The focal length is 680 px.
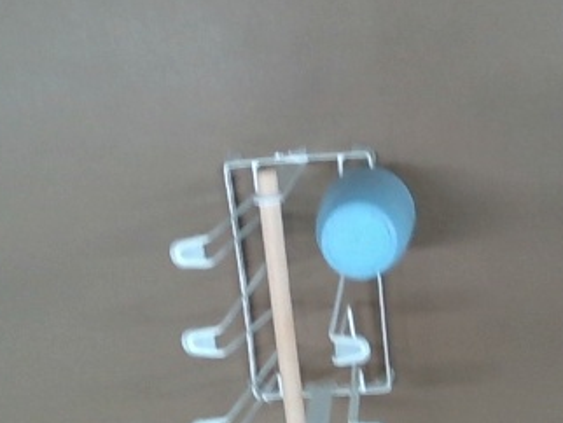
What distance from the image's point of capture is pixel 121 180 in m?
0.64

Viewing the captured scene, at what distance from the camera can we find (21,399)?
707 millimetres

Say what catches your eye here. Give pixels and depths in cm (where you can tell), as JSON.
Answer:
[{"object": "light-blue cup", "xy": [368, 222], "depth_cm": 45.1}, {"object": "white wire cup holder", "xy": [277, 301]}]

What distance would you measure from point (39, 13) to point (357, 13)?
28.1 cm

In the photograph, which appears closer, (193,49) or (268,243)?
(268,243)

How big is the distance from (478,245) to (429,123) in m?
0.12

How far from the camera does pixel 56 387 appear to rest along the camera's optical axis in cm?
69.8

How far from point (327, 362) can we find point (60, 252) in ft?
0.91

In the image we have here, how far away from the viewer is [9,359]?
2.291 ft

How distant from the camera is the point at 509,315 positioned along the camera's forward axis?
2.016 feet

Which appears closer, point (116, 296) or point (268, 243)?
point (268, 243)

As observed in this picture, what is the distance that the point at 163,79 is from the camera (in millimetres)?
615

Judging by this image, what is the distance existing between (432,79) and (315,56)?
0.340ft

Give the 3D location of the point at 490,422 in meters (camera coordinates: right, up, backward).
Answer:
(0.203, -0.205, -0.640)

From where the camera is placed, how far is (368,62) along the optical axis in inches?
23.03

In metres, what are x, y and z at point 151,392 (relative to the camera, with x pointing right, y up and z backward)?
(-0.128, -0.180, -0.685)

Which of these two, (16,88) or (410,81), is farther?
(16,88)

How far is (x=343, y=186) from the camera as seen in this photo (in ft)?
1.64
